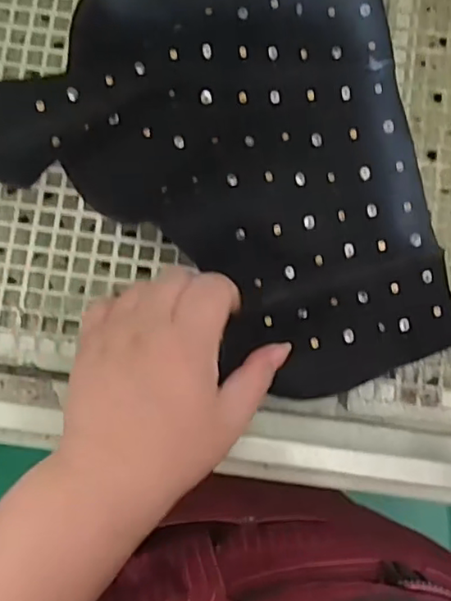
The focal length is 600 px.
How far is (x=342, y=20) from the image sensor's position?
395 mm

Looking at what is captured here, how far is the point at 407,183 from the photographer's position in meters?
0.387

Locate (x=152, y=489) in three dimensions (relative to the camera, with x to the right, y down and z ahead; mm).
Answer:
(-32, 85, 274)

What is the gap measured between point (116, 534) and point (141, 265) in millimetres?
174

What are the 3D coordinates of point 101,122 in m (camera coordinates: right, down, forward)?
(-0.081, -0.116, 0.391)

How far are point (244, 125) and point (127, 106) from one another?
0.253 feet

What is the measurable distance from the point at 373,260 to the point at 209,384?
154 millimetres

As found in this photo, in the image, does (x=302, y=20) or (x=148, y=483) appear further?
(x=302, y=20)

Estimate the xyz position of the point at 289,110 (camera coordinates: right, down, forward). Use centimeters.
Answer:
(4.2, -12.6, 39.0)

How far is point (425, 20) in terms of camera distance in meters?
0.400

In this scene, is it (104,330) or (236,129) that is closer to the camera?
(104,330)

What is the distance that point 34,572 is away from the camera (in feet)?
0.822

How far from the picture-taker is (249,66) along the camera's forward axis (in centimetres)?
38.7

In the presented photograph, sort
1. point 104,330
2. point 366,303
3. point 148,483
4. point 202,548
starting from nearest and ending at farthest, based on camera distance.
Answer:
1. point 148,483
2. point 104,330
3. point 202,548
4. point 366,303

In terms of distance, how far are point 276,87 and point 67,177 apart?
14.9 centimetres

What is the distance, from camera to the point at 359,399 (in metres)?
0.379

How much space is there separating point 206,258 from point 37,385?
133mm

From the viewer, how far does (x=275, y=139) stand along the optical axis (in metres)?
0.385

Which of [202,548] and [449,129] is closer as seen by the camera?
[202,548]

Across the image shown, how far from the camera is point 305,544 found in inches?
13.34

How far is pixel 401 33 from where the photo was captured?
0.399m

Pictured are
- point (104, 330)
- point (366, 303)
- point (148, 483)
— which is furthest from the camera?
point (366, 303)

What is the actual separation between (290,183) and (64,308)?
165 mm
